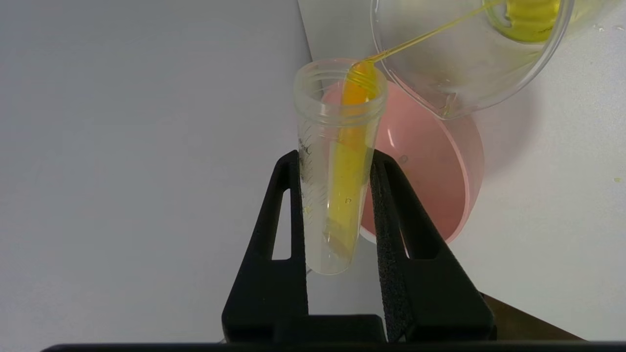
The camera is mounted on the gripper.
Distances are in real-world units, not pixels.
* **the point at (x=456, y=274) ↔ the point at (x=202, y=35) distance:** 28 cm
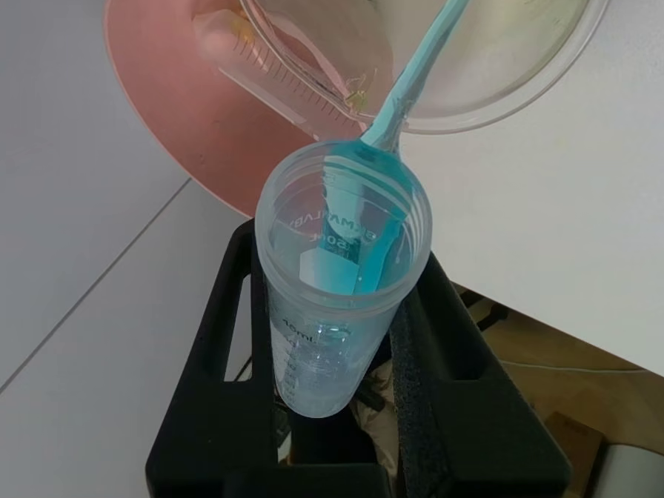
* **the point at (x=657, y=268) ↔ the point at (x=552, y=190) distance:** 7 cm
